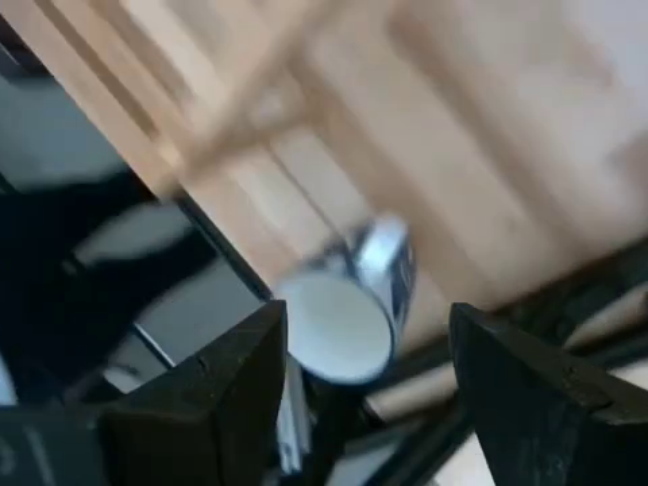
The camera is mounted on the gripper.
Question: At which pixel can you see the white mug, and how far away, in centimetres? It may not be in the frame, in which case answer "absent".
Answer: (344, 317), 26.1 cm

